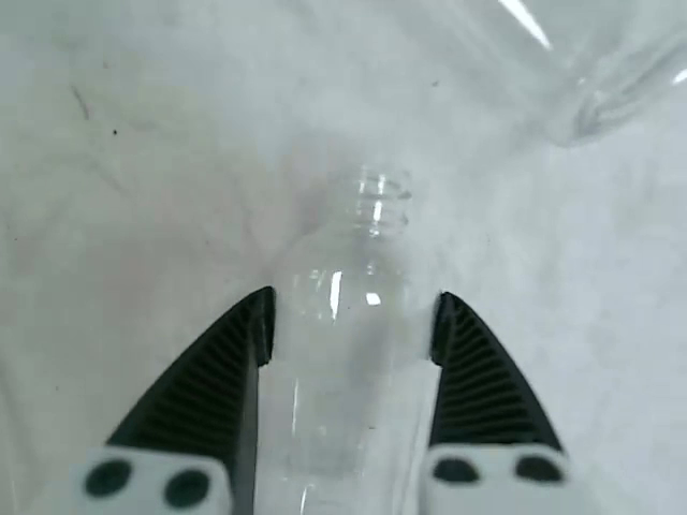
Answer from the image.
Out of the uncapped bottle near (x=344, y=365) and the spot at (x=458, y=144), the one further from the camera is the uncapped bottle near (x=344, y=365).
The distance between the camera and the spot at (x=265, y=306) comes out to 12.7 centimeters.
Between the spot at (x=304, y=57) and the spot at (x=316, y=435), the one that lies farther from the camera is the spot at (x=316, y=435).
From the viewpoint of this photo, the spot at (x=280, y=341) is 14.9 centimeters away.
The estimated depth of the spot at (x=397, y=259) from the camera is 13.9 centimeters.
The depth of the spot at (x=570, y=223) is 13.3 centimeters.
